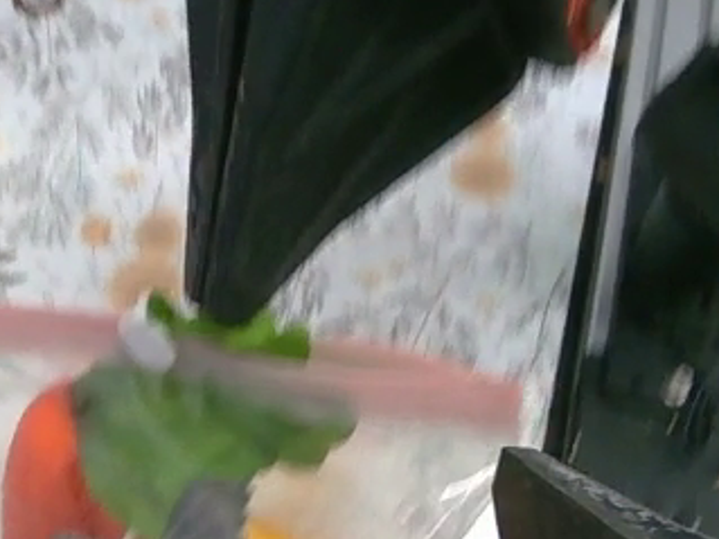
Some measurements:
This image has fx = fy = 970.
The camera's distance to the spot at pixel (179, 122) is greater than its distance to the spot at pixel (323, 122) by 0.45 metres.
Measured from the camera, the spot at pixel (668, 138) is 0.48 metres away.
The camera sees the spot at pixel (59, 226) at a depth of 0.58 metres.
